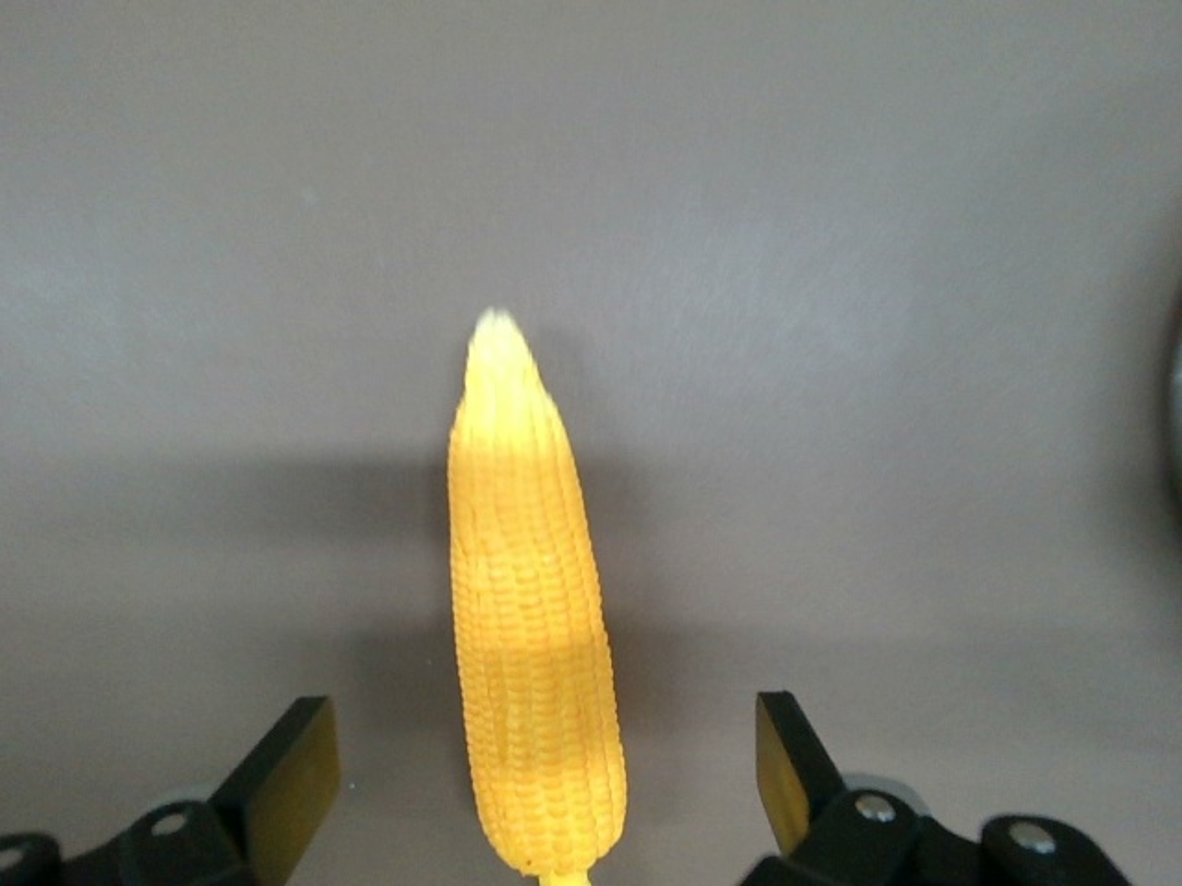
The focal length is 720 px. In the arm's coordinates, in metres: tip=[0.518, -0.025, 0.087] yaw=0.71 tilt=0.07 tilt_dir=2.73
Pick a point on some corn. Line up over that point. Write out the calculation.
Corn: pixel (530, 637)
Spot straight below the gripper: (562, 637)
Offset right in the image ≈ -0.009 m
Offset up in the image ≈ 0.001 m
Image right, in the arm's axes = (cos(yaw), sin(yaw)) = (cos(0.71), sin(0.71)) = (0.758, 0.652)
Image up, in the arm's axes = (-sin(yaw), cos(yaw)) = (-0.652, 0.758)
Move = offset right × image right + offset up × image up = -0.009 × (0.758, 0.652) + 0.001 × (-0.652, 0.758) = (-0.007, -0.005) m
Goal = tip + move = (0.518, -0.025) + (-0.007, -0.005) = (0.511, -0.030) m
Length of the move = √((-0.007)² + (-0.005)²) = 0.009 m
Lined up before moving (within 0.02 m)? 0.009 < 0.02, so yes
